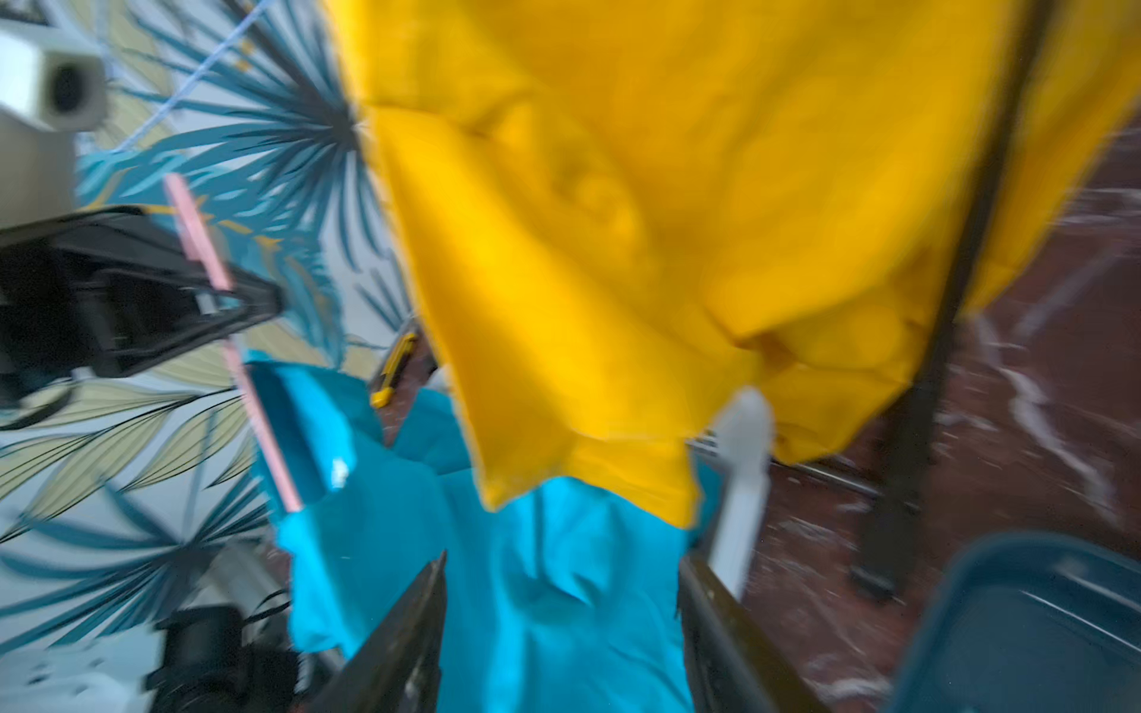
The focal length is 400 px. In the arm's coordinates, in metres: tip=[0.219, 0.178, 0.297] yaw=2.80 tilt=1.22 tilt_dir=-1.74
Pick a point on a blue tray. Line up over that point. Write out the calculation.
Blue tray: pixel (1028, 642)
Going straight down, the gripper lands at: (729, 681)
Error right in the picture ~ 0.175 m
Error up in the picture ~ 0.015 m
Picture right, in the arm's axes = (cos(yaw), sin(yaw)) = (cos(2.80), sin(2.80)) = (-0.942, 0.335)
Picture up, in the arm's axes = (-sin(yaw), cos(yaw)) = (-0.335, -0.942)
Move = error right * picture right + error up * picture up = 0.175 * (-0.942, 0.335) + 0.015 * (-0.335, -0.942) = (-0.170, 0.044) m
New position = tip + move = (0.219, 0.178) + (-0.170, 0.044) = (0.049, 0.222) m
Distance to move = sqrt((-0.170)**2 + 0.044**2) = 0.176 m
Lined up to begin with (within 0.02 m)? 0.176 >= 0.02, so no
